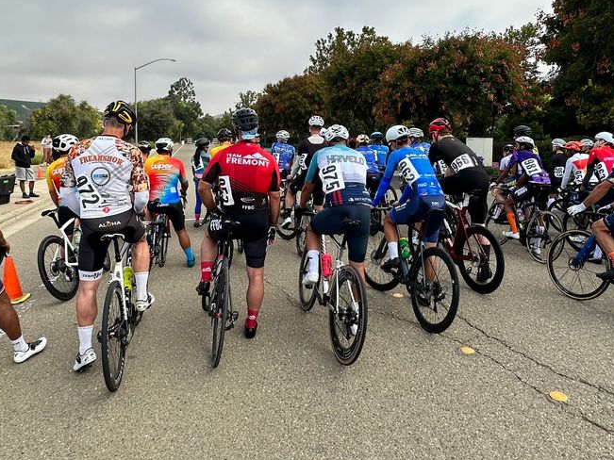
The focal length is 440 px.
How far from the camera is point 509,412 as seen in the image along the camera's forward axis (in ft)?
10.2

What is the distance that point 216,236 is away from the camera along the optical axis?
396 cm

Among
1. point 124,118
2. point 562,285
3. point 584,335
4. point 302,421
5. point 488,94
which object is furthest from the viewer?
point 488,94

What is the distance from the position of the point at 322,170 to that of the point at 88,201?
192 cm

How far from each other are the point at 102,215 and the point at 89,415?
1364 millimetres

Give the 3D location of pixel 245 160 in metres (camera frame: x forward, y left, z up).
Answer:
(3.60, 0.50, 0.61)

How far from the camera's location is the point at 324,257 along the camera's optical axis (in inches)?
178

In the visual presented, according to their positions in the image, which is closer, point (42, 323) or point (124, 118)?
point (124, 118)

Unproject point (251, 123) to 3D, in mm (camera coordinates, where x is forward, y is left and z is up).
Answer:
(3900, 501, 999)

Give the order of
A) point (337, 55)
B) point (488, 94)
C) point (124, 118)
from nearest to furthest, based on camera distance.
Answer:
point (124, 118)
point (488, 94)
point (337, 55)

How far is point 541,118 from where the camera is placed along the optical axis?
21570 mm

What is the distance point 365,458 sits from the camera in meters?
2.73

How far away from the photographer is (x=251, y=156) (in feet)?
11.8

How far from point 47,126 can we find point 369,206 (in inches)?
2657

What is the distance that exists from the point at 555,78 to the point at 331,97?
1617 cm

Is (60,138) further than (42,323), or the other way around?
(60,138)

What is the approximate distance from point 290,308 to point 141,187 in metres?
2.10

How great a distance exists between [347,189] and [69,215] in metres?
3.50

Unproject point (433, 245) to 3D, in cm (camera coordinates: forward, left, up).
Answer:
(434, -125, -10)

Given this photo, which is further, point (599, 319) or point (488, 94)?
point (488, 94)

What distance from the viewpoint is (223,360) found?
387 centimetres

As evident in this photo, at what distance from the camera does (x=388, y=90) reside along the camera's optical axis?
62.6 feet

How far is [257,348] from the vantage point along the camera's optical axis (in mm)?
4057
